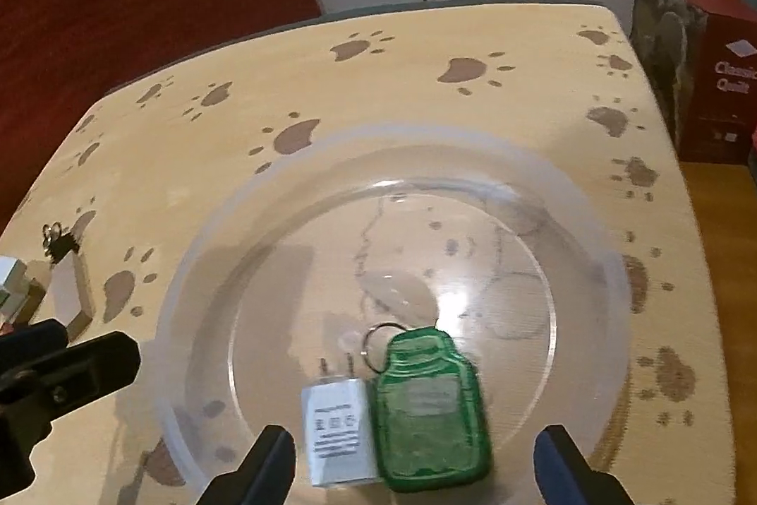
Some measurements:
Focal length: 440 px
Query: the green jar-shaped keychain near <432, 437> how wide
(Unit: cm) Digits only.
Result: 4.2
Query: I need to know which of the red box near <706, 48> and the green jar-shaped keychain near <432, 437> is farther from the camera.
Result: red box
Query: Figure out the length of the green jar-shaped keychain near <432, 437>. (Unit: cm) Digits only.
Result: 6.5
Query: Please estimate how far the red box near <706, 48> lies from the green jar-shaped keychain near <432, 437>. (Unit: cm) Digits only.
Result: 123.4
